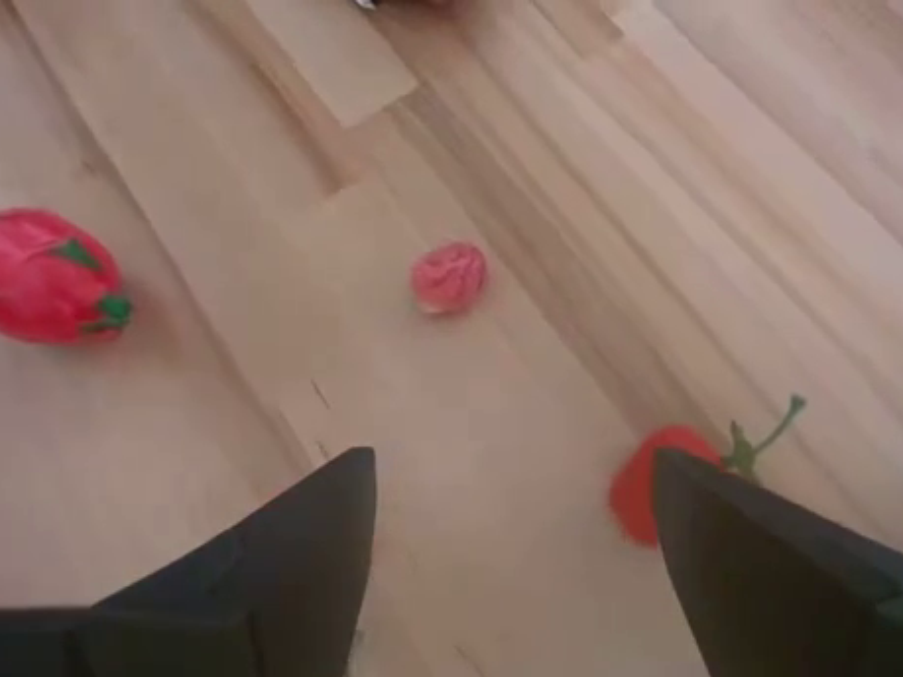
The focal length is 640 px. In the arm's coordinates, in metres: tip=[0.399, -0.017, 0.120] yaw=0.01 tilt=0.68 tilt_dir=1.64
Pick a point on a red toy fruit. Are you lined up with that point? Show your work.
Red toy fruit: at (24, 268)
Spot straight below the gripper: (510, 519)
Gap right in the picture ≈ -0.166 m
Gap up in the picture ≈ 0.079 m
Picture right, in the arm's axes = (cos(yaw), sin(yaw)) = (cos(0.01), sin(0.01)) = (1.000, 0.010)
Picture up, in the arm's axes = (-sin(yaw), cos(yaw)) = (-0.010, 1.000)
Move = gap right × picture right + gap up × picture up = -0.166 × (1.000, 0.010) + 0.079 × (-0.010, 1.000) = (-0.167, 0.077) m
Goal = tip + move = (0.399, -0.017) + (-0.167, 0.077) = (0.232, 0.060) m
Distance to move = √((-0.167)² + 0.077²) = 0.184 m
Lined up (within 0.02 m)? 0.184 ≥ 0.02, so no
